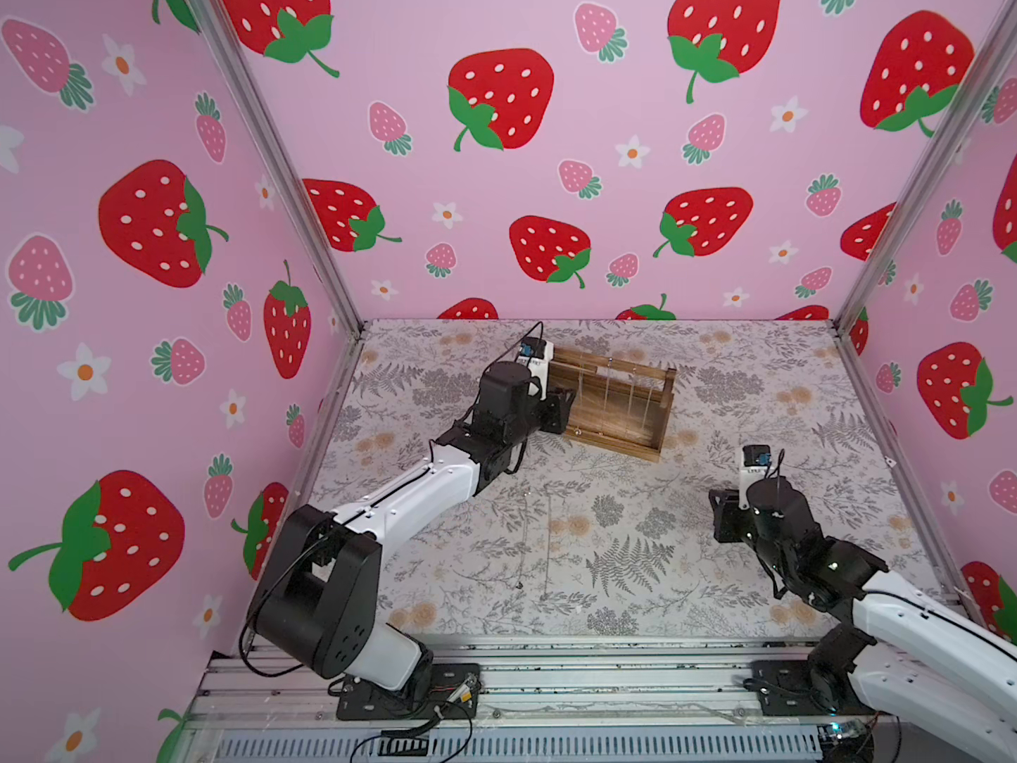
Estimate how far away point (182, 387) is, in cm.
73.1
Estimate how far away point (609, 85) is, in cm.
87.0
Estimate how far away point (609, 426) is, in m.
1.05
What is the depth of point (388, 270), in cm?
114.5
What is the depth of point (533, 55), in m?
0.83
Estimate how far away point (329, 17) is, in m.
0.79
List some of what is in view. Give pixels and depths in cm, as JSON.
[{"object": "aluminium base rail", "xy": [626, 697], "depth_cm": 75.3}]
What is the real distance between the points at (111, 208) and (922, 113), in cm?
122.7
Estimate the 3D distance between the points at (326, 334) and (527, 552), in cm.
68.7
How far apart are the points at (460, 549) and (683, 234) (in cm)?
76.3
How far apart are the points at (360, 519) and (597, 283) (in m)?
0.83
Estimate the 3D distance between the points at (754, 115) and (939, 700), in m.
0.88
